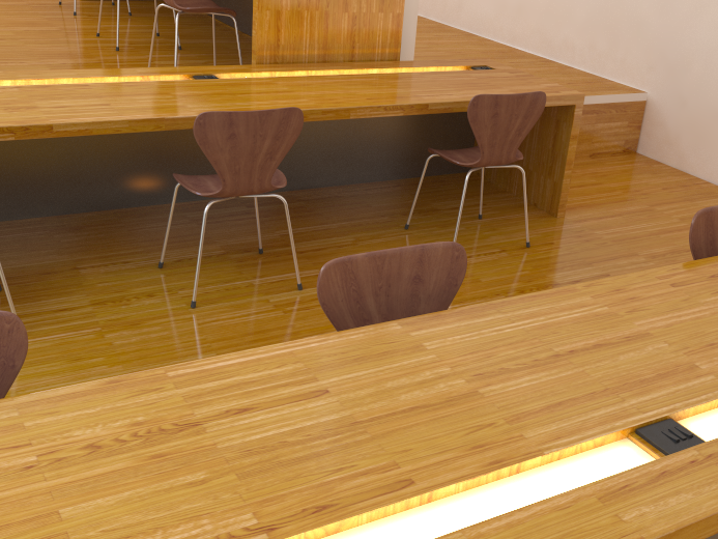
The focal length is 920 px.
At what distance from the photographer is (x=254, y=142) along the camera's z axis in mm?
3122

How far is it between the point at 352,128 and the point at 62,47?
1.86m

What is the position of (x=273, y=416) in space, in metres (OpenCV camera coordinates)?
(-0.15, 0.25, 1.58)

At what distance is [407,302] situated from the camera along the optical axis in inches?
83.3

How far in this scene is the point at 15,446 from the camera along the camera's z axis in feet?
4.80

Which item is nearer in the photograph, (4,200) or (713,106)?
(4,200)

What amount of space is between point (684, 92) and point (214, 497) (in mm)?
4547

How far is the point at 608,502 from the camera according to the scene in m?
1.42

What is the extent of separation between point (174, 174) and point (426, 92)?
3.89ft

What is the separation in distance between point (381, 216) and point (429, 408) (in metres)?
2.64

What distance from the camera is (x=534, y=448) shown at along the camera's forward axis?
1538 millimetres

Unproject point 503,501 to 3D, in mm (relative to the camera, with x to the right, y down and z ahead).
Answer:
(227, 365, 1439)

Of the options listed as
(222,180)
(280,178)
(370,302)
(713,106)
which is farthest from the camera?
(713,106)

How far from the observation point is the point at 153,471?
1426 millimetres

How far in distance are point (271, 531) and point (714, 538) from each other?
0.72m

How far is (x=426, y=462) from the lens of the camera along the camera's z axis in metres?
1.48

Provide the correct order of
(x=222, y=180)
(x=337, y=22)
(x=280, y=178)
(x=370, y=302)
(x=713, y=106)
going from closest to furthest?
(x=370, y=302)
(x=222, y=180)
(x=280, y=178)
(x=337, y=22)
(x=713, y=106)

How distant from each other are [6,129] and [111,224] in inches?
36.9

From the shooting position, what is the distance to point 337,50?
4.33 metres

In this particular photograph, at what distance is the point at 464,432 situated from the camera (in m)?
1.57

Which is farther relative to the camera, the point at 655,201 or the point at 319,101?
the point at 655,201

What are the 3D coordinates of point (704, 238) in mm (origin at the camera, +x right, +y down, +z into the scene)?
(963, -85, 2504)

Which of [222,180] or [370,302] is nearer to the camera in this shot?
[370,302]
